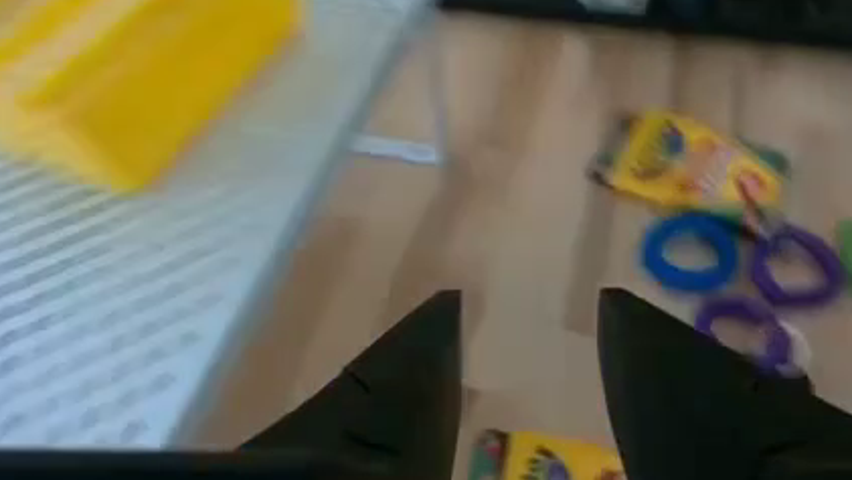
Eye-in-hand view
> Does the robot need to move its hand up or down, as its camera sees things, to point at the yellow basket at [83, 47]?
Up
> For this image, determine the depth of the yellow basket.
289 millimetres
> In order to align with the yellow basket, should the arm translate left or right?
Left
